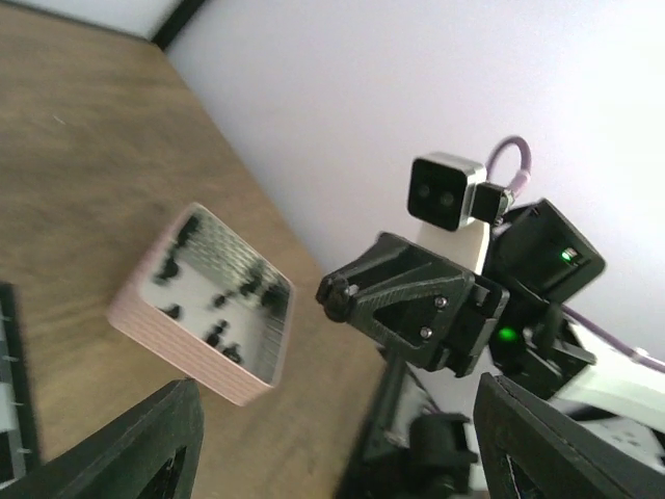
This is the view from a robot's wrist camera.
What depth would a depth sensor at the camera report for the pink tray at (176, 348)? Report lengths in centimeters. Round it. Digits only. 38
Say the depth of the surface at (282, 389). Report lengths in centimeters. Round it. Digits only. 50
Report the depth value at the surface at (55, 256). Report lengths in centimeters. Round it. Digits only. 36
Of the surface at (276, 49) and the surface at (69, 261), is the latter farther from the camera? no
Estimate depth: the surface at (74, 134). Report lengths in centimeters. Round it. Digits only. 46
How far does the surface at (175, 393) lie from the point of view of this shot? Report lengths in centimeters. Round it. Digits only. 8
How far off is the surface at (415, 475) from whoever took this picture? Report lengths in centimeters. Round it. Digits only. 45
